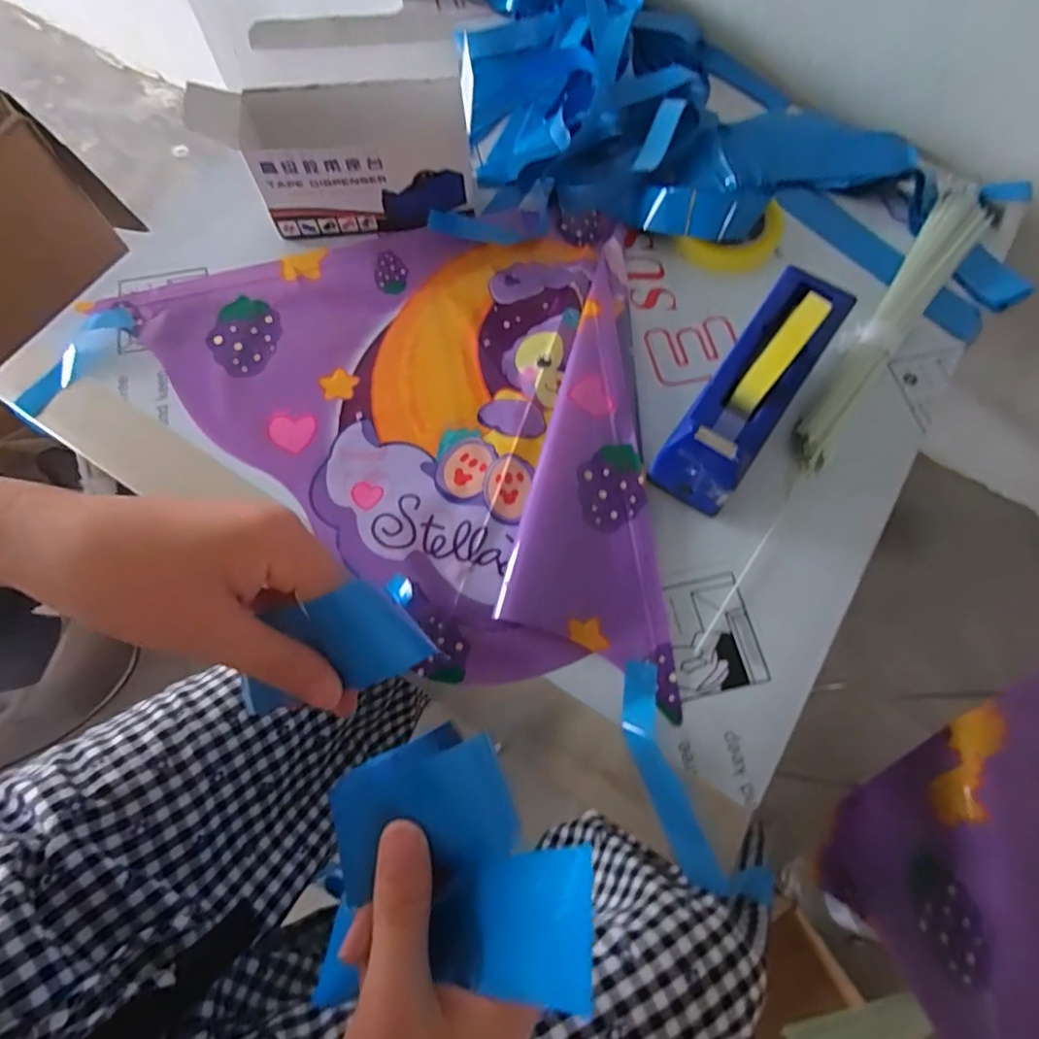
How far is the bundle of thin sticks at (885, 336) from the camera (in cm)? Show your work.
Opposite edges: (978, 194), (799, 448)
Real size ≈ 30.9 cm
Size in the image = √((978 − 799)² + (448 − 194)²) = 311 px
Focal length ≈ 570 px
Depth = focal length × real size ÷ size in the image = 570 × 30.9 ÷ 311 = 56.6 cm
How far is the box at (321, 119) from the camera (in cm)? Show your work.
Opposite edges: (187, 119), (464, 119)
Real size ≈ 28.0 cm
Size in the image = 464 − 187 = 277 px
Depth = focal length × real size ÷ size in the image = 570 × 28.0 ÷ 277 = 57.6 cm
